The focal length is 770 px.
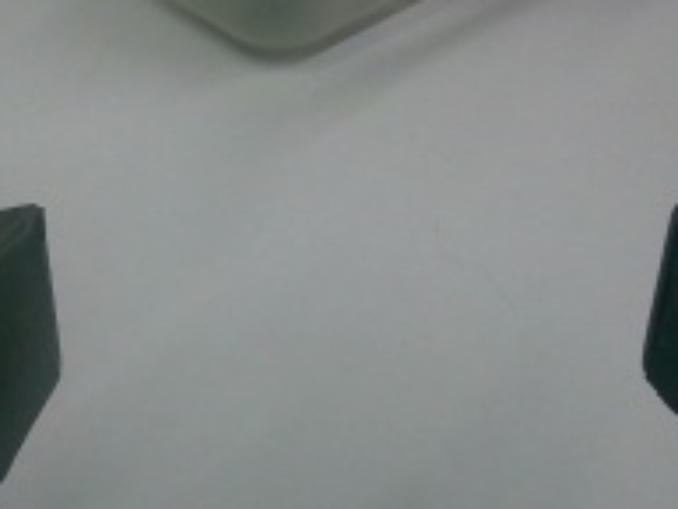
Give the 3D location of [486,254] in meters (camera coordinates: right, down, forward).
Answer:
(0.037, 0.000, 0.194)

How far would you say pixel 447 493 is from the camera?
0.482 feet

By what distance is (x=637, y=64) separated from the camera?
255 mm

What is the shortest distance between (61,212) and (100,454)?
8.1 centimetres

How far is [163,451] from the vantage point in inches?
6.08

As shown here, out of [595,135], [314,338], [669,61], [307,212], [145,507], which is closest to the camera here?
[145,507]

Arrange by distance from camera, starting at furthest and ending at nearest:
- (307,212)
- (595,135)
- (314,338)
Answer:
(595,135) > (307,212) > (314,338)

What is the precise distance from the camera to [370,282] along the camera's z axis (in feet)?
0.615

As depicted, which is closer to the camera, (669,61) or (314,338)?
(314,338)

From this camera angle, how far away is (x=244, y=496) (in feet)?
0.482

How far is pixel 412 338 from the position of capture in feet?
0.573

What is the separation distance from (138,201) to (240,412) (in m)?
0.078

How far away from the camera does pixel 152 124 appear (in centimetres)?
23.7

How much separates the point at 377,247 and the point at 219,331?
0.047 m

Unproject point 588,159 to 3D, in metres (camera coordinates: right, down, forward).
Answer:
(0.070, -0.027, 0.220)

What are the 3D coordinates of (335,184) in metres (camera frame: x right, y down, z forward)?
(-0.001, -0.020, 0.215)

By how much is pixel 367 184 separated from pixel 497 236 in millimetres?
40

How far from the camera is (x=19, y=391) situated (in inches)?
3.46

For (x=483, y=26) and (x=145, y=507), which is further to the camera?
(x=483, y=26)

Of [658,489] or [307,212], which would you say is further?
[307,212]

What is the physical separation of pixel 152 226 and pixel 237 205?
2.4 centimetres

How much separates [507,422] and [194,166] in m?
0.117

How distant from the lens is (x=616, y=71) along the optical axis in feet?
0.826
